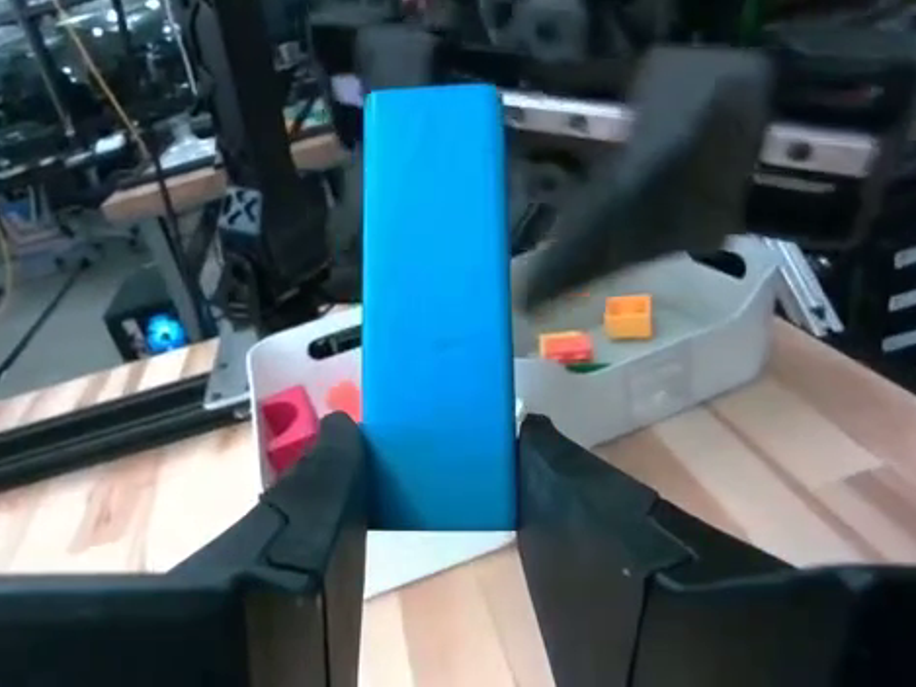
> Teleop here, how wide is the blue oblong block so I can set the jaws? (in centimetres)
2.4 centimeters
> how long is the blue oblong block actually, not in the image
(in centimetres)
7.7 centimeters
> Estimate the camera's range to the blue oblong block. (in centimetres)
10.5 centimeters
